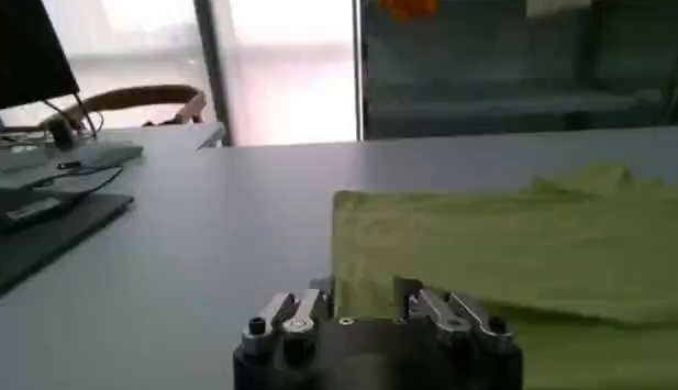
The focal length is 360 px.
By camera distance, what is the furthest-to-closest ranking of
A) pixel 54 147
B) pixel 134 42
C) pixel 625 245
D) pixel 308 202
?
pixel 134 42 > pixel 54 147 > pixel 308 202 > pixel 625 245

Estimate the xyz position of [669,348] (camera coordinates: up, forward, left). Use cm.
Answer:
(-11.0, 25.4, -23.7)

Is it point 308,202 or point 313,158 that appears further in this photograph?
point 313,158

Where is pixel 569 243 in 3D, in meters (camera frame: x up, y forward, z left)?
(-0.051, 0.372, -0.241)

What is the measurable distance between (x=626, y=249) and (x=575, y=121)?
145.0cm

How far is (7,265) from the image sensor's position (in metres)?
0.38

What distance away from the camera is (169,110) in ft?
6.08

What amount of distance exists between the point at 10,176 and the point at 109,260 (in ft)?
1.40

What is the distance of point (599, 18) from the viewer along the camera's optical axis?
1386 mm

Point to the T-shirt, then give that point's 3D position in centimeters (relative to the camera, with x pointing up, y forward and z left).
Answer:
(508, 243), at (-5.1, 37.9, -17.9)

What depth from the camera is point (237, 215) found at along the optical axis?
0.47 meters

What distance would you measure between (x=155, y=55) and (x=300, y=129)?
785 mm

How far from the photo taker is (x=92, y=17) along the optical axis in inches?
67.31

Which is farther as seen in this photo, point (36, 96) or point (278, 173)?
point (36, 96)

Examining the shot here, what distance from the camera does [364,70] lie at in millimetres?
1088

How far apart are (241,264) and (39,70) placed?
77.3 centimetres

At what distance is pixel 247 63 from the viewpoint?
175.7 cm

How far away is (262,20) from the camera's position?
1669 mm
